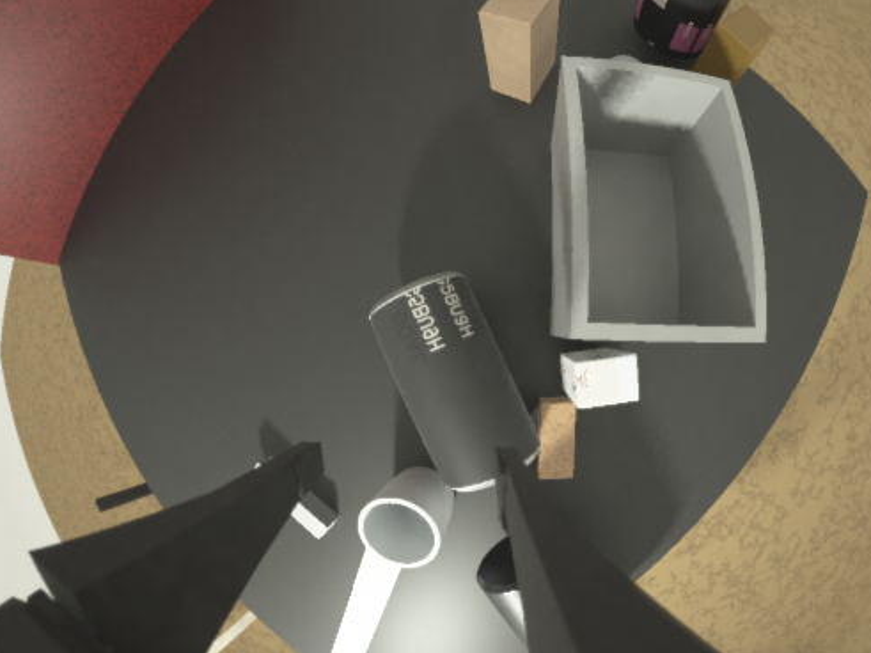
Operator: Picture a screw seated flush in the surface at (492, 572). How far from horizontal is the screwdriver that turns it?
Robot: 0°.
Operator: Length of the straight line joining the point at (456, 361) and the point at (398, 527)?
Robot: 0.145 m.
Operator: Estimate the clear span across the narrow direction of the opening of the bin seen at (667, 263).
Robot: 0.086 m.
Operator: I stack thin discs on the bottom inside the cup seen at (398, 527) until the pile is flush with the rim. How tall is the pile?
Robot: 0.060 m.
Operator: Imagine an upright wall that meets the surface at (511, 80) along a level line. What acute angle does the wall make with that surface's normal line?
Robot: 90°.
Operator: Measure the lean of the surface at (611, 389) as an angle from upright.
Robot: 90°.
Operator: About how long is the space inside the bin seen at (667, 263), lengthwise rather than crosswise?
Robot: 0.130 m.
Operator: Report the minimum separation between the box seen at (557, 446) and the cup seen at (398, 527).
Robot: 0.063 m.
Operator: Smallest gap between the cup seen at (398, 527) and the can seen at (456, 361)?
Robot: 0.012 m.
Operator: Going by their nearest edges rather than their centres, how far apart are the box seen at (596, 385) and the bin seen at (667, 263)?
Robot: 0.008 m.
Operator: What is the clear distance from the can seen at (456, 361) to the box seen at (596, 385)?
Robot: 0.027 m.
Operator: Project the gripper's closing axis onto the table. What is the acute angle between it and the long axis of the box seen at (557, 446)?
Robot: 89°.
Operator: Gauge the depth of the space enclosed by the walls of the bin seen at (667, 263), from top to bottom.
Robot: 0.095 m.
